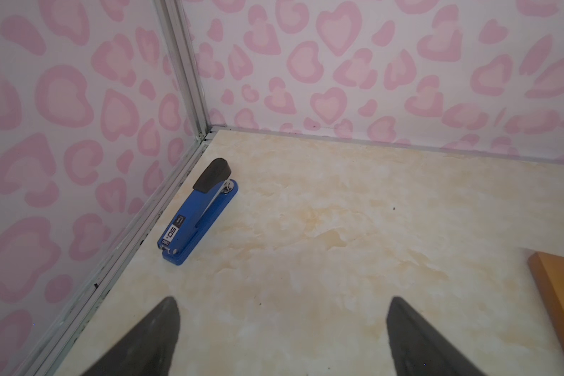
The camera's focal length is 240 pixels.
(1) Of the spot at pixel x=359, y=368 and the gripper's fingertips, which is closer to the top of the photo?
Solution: the gripper's fingertips
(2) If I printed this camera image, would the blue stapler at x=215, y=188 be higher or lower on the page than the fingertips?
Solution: higher
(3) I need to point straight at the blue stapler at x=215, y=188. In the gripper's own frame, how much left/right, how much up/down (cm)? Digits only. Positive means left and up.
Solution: [+9.3, -8.9]
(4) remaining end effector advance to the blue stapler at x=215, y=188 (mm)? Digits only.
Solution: 249
